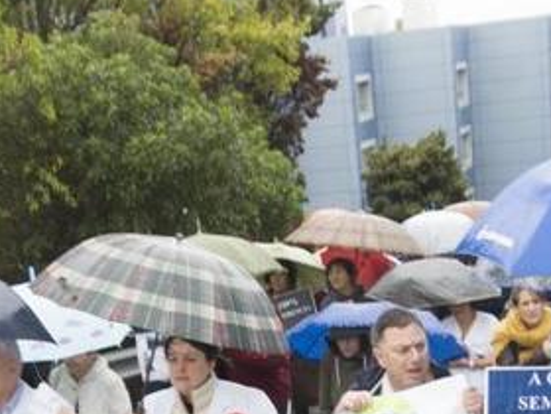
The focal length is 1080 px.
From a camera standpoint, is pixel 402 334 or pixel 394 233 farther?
pixel 394 233

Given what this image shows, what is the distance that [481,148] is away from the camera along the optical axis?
5343 cm

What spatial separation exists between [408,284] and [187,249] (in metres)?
1.89

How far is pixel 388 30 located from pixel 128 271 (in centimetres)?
5047

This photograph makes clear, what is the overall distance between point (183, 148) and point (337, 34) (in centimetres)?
3639

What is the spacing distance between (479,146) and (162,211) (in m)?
37.1

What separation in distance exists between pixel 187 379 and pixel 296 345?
243 cm

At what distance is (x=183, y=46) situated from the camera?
25279 mm

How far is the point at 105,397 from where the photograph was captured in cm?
559

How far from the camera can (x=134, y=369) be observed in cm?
1031

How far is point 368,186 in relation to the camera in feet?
129

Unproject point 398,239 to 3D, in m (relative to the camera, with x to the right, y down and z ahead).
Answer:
(1.04, 0.28, 9.08)

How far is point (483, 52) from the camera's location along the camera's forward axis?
52557 mm

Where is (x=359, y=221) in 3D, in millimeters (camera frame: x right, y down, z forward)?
(710, 130, 9111)

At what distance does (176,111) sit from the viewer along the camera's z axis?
18007 millimetres

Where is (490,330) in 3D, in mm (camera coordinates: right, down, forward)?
(1296, 739, 6396)

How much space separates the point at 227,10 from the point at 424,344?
71.4ft

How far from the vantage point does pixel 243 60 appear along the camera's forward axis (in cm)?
2623

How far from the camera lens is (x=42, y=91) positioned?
57.5ft
